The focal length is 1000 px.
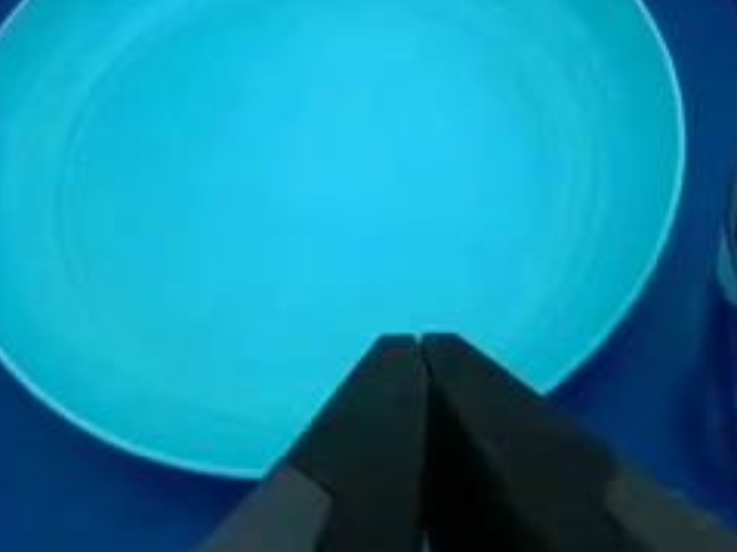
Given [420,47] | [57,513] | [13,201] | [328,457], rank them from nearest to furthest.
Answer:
[328,457]
[57,513]
[13,201]
[420,47]

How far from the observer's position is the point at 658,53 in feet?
1.095

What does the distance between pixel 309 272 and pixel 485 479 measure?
10.28 inches

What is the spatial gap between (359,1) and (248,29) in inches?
1.79

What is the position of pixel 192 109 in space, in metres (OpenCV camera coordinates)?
(-0.067, -0.063, 0.372)

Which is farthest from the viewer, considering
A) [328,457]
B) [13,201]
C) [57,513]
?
[13,201]

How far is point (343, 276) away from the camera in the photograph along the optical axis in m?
0.335

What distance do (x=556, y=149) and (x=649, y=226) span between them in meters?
0.051

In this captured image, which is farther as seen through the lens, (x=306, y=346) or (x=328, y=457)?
(x=306, y=346)

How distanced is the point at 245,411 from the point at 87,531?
0.203ft

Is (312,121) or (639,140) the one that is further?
(312,121)

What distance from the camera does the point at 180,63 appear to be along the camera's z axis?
382mm

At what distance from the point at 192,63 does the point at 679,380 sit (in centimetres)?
21.1

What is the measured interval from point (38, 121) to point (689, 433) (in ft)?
0.814

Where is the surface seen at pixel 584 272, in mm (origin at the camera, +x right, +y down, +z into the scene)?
(66, -2, 314)

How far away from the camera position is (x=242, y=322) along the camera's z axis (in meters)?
0.329

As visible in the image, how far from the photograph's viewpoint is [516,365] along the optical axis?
301mm

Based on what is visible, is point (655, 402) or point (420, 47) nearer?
point (655, 402)

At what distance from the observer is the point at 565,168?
34.0 centimetres

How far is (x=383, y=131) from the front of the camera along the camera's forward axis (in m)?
0.362

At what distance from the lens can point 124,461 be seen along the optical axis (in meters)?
0.320

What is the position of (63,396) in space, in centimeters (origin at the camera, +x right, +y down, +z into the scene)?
(-9.2, 3.6, 29.7)

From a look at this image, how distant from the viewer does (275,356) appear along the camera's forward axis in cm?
32.2
